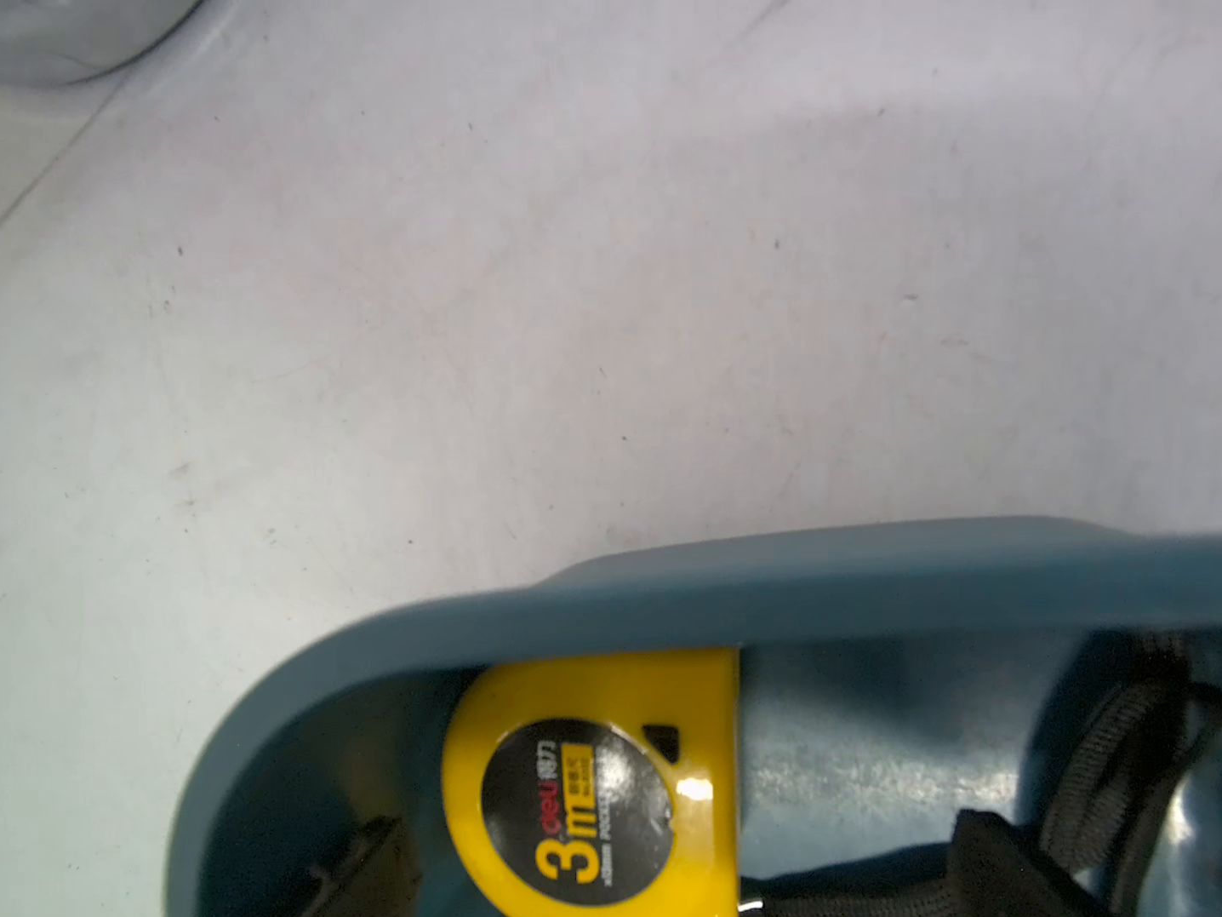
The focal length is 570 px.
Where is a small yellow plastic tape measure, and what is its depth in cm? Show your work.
Position in the image: (589, 750)
Edges: (444, 803), (735, 801)
Apparent span = sqrt((735 - 444)^2 + (803 - 801)^2) = 291 px
True span ≈ 4.8 cm
Depth = focal length * true span / apparent span = 570 * 4.8 / 291 = 9.4 cm
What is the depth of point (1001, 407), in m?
0.096
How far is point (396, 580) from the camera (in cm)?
12.7
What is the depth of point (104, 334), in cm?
12.8
